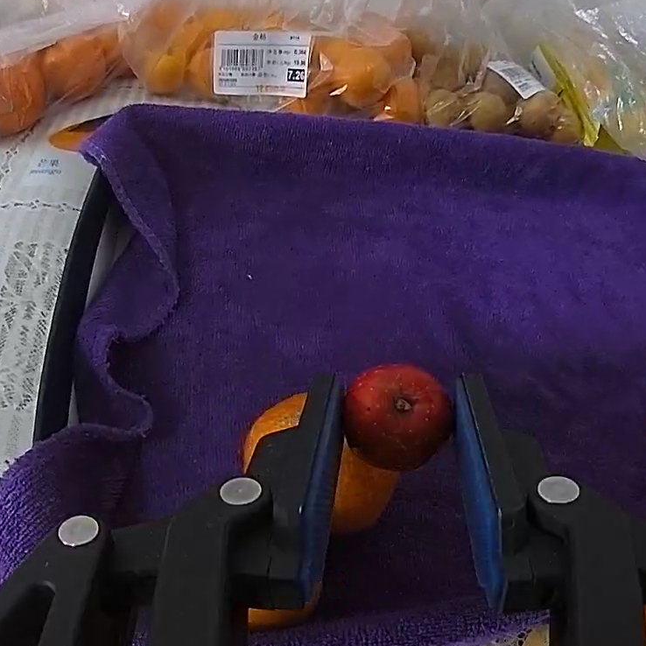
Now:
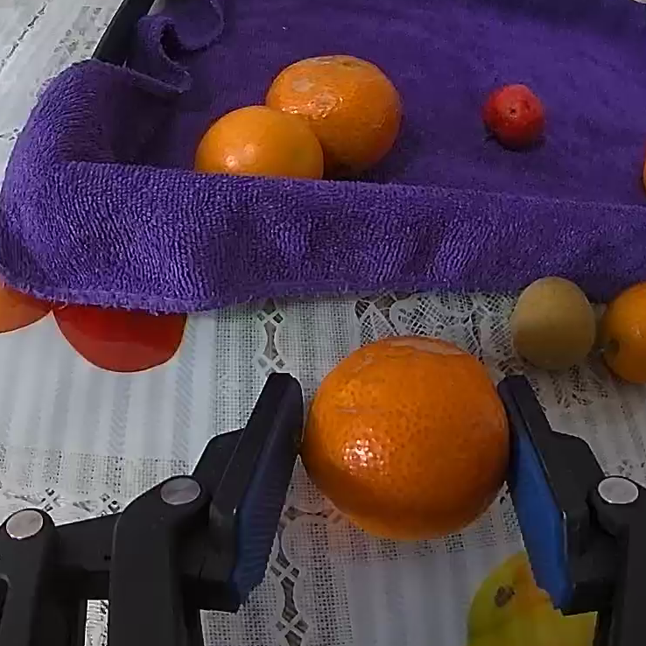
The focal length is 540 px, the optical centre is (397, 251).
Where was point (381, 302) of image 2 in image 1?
out of view
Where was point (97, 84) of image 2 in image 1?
[50, 483]
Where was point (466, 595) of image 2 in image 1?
out of view
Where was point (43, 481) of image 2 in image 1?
out of view
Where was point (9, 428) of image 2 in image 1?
out of view
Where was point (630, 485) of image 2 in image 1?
on the gripper
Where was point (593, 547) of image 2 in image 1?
on the gripper
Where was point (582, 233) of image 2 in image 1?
hidden
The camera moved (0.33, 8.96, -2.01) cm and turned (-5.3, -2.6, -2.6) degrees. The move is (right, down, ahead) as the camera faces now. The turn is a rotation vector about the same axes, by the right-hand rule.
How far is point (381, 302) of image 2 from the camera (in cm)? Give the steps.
In image 1: out of view, so can't triangulate
Estimated depth: about 15.2 cm
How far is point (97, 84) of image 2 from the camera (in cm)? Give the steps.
In image 1: (50, 483)
Lens distortion: too large to triangulate
Estimated depth: about 13.0 cm
